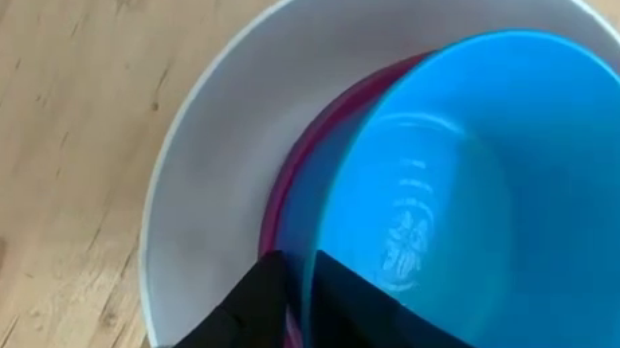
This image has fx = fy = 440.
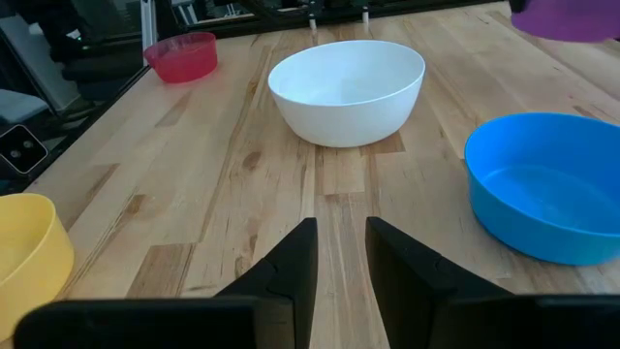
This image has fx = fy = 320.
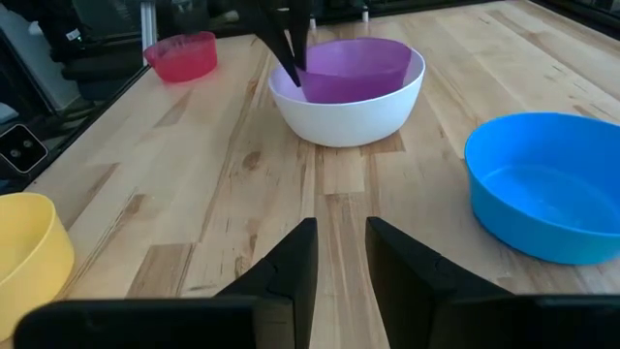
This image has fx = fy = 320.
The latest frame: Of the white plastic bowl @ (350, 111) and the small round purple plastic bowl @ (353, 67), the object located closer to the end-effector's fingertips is the white plastic bowl.
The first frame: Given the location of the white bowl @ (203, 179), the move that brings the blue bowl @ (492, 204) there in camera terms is 9.7 centimeters to the left, 0.9 centimeters up and 0.2 centimeters back.
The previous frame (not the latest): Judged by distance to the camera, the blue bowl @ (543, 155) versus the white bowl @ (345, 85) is closer.
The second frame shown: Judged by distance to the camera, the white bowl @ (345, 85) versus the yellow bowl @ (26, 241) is farther.
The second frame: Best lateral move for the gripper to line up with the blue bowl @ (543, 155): right.
